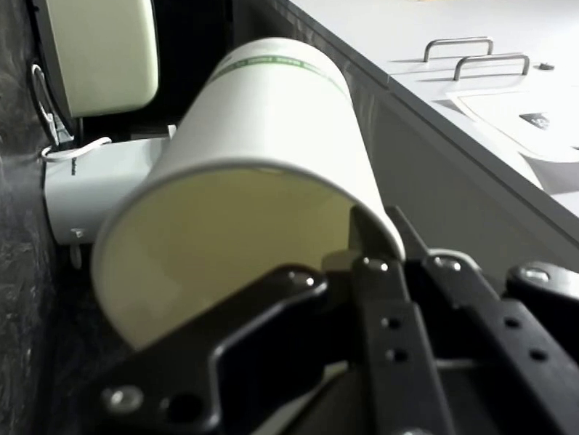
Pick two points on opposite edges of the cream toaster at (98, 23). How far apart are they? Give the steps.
Real size ≈ 17.7 cm
Edge pixels: (38, 36), (154, 12)
Size in the image = √((154 - 38)² + (36 - 12)²) = 118 px
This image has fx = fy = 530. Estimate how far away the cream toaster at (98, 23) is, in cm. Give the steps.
Depth = focal length × real size / size in the image = 530 × 17.7 / 118 = 79.5 cm
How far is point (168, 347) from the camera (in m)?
0.10
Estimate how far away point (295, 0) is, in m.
1.11
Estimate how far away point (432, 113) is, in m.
0.61
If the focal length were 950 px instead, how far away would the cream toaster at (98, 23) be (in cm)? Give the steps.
Depth = focal length × real size / size in the image = 950 × 17.7 / 118 = 142.5 cm
